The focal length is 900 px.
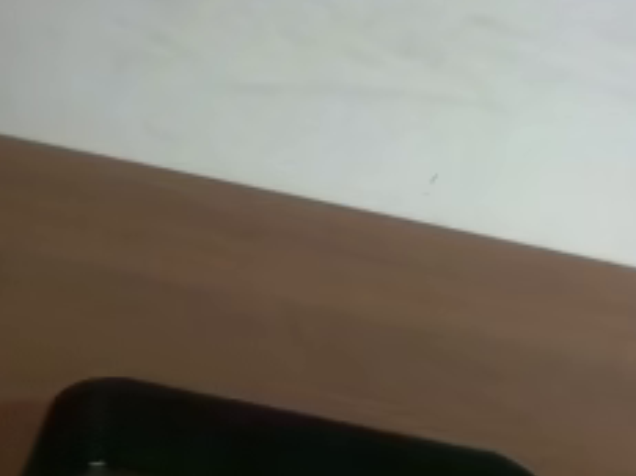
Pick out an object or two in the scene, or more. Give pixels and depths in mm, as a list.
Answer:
- wall [400,1]: 569 mm

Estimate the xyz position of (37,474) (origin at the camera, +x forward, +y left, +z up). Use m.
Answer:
(0.302, 0.096, -0.081)

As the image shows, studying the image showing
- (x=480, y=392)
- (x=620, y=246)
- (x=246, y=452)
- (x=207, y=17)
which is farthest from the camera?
(x=620, y=246)

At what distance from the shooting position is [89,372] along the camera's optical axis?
0.395 meters

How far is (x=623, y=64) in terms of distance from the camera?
0.592 meters

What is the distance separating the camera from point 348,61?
58.5 cm

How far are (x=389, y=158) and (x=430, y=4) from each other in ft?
0.344

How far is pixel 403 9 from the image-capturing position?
572 mm

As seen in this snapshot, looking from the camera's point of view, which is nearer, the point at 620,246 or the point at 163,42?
the point at 163,42

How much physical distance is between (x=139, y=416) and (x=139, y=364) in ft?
0.258

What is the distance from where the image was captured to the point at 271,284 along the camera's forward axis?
0.507 m

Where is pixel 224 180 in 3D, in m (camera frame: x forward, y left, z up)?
(0.619, 0.064, 0.039)

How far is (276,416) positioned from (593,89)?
14.48 inches

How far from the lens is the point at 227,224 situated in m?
0.563

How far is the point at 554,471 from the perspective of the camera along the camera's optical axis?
411mm

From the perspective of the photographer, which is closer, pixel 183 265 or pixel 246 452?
pixel 246 452

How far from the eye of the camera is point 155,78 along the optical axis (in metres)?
0.587

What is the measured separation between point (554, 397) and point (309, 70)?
0.856 ft
